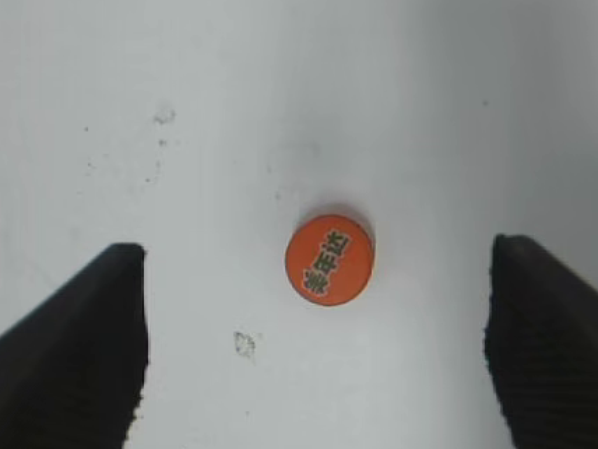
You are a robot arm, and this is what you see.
<question>fingers to the cap at x=329, y=258 how far</question>
<answer>roughly 9.9 cm</answer>
